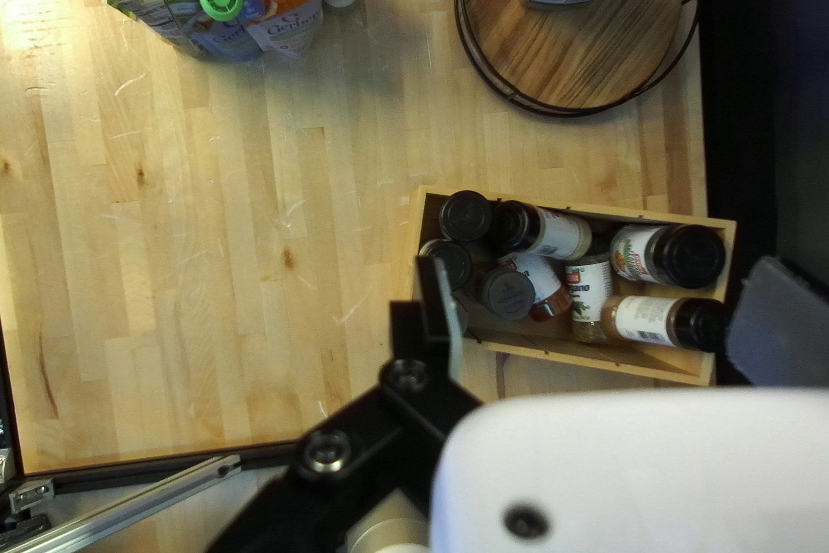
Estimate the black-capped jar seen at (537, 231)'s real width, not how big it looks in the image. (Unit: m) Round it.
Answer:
0.04m
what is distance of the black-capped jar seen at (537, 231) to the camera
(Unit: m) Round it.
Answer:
0.47m
